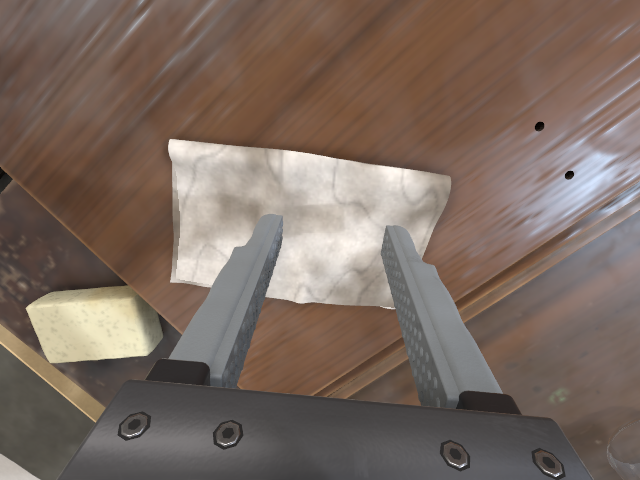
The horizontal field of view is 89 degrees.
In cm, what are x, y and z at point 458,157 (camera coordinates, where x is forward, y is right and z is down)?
(18.8, 8.0, -4.8)

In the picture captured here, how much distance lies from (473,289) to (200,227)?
0.593 feet

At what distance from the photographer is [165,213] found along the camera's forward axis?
0.670 feet

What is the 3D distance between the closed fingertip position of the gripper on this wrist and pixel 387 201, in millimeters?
46

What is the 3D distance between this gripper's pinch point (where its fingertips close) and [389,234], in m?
0.030

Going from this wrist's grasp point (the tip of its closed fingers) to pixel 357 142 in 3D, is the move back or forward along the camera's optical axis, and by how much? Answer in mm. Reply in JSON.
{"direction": "forward", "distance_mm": 19}

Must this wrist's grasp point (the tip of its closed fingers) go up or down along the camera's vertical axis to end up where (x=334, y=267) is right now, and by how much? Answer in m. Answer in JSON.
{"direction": "down", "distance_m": 0.020}

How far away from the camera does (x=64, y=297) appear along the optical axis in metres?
0.259

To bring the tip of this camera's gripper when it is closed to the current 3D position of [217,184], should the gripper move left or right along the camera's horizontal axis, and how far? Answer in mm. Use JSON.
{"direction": "left", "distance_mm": 68}

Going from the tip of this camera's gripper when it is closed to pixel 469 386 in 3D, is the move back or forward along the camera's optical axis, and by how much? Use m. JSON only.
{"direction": "back", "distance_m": 0.091}

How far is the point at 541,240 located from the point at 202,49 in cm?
22.8

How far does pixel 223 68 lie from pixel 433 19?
11.4cm

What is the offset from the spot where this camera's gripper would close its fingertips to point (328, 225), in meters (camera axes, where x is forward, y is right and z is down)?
(0.033, -0.001, -0.006)

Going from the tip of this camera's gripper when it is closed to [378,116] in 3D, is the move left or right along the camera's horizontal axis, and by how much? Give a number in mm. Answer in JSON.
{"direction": "right", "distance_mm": 26}

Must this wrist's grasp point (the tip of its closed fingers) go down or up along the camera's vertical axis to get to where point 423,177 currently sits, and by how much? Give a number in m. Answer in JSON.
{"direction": "up", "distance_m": 0.032}

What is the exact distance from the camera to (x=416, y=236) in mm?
201

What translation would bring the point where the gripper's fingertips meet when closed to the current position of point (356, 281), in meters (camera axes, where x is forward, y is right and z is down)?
(0.044, 0.017, 0.030)

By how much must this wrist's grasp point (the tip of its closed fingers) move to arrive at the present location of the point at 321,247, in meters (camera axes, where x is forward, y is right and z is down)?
(0.037, -0.006, 0.008)

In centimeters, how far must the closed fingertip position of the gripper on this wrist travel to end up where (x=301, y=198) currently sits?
3.8

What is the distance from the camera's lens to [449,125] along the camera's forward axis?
18.3cm
